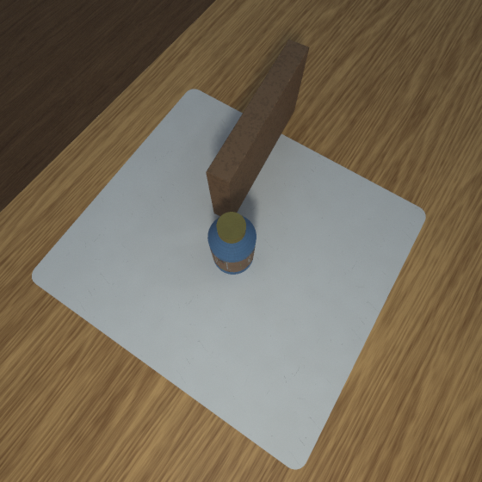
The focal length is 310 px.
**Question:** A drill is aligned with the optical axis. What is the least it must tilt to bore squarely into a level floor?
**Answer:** 18°

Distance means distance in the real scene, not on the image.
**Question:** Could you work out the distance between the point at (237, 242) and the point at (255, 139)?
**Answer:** 11.7 centimeters

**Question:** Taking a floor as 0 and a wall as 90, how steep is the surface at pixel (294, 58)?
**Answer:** 0°

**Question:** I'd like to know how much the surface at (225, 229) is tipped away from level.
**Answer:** 0°

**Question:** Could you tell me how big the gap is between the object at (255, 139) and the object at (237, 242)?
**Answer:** 2.0 centimeters

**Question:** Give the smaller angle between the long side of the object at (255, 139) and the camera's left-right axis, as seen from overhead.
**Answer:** 63°

